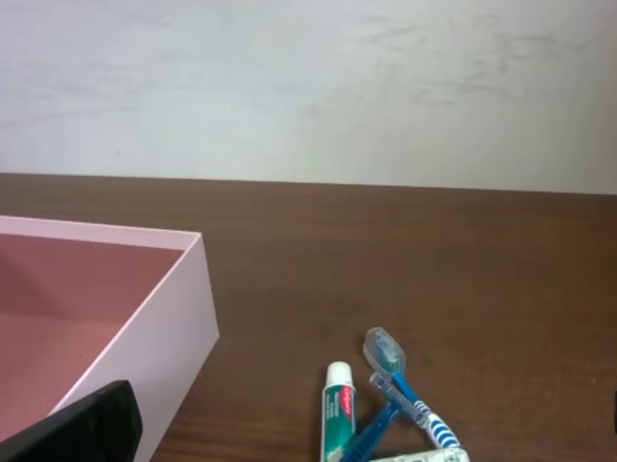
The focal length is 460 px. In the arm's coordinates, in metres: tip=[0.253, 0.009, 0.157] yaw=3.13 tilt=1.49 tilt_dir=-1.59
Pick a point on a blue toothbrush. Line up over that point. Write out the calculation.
Blue toothbrush: pixel (383, 352)
Where the gripper would land: below the image
Gap right in the image ~ 0.021 m
Gap up in the image ~ 0.175 m
Image right, in the arm's axes = (cos(yaw), sin(yaw)) = (cos(3.13), sin(3.13)) = (-1.000, 0.012)
Image up, in the arm's axes = (-sin(yaw), cos(yaw)) = (-0.012, -1.000)
Move = gap right * image right + gap up * image up = 0.021 * (-1.000, 0.012) + 0.175 * (-0.012, -1.000) = (-0.023, -0.175) m
New position = tip + move = (0.253, 0.009) + (-0.023, -0.175) = (0.230, -0.166) m
Length of the move = sqrt((-0.023)**2 + (-0.175)**2) = 0.177 m
Lined up to begin with (within 0.02 m)? 0.177 >= 0.02, so no
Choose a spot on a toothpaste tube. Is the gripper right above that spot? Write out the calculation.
Toothpaste tube: pixel (339, 421)
Where the gripper would land: below the image
Gap right in the image ~ -0.007 m
Gap up in the image ~ 0.115 m
Image right, in the arm's axes = (cos(yaw), sin(yaw)) = (cos(3.13), sin(3.13)) = (-1.000, 0.012)
Image up, in the arm's axes = (-sin(yaw), cos(yaw)) = (-0.012, -1.000)
Move = gap right * image right + gap up * image up = -0.007 * (-1.000, 0.012) + 0.115 * (-0.012, -1.000) = (0.006, -0.115) m
New position = tip + move = (0.253, 0.009) + (0.006, -0.115) = (0.259, -0.106) m
Length of the move = sqrt(0.006**2 + (-0.115)**2) = 0.115 m
Lined up (within 0.02 m)? 0.115 >= 0.02, so no
